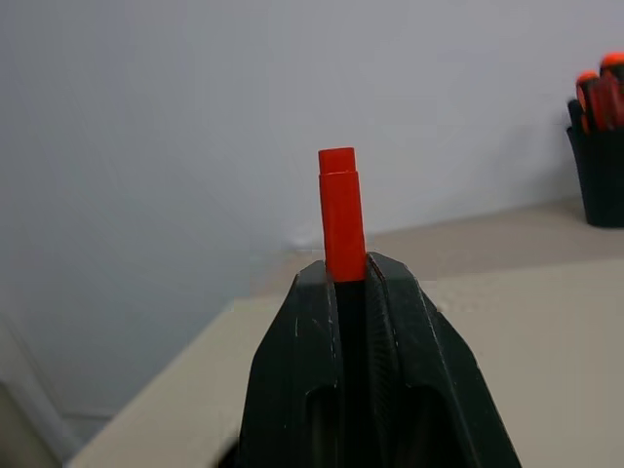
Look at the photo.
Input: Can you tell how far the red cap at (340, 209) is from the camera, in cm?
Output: The red cap at (340, 209) sits about 9.4 cm away.
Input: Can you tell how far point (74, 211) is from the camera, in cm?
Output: Point (74, 211) sits about 84.6 cm away.
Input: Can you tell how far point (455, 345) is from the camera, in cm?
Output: Point (455, 345) sits about 6.6 cm away.
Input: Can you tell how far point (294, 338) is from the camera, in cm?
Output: Point (294, 338) sits about 6.7 cm away.
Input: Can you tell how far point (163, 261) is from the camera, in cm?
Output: Point (163, 261) sits about 83.2 cm away.
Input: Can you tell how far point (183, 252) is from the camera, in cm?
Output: Point (183, 252) sits about 81.1 cm away.
